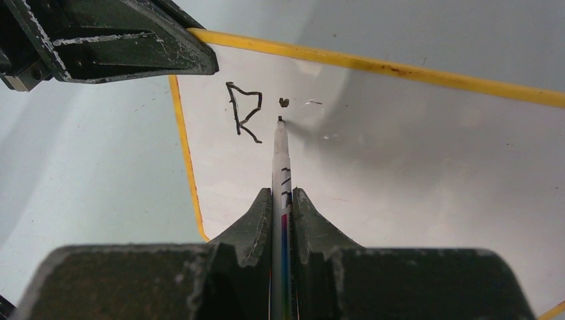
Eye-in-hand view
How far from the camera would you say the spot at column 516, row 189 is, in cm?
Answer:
approximately 17.6cm
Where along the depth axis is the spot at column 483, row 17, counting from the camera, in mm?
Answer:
approximately 326mm
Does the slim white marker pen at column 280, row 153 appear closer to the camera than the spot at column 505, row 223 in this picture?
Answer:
yes
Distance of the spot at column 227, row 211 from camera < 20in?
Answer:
yes
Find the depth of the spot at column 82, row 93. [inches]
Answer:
approximately 14.6in
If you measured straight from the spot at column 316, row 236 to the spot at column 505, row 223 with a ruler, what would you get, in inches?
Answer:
approximately 7.1in
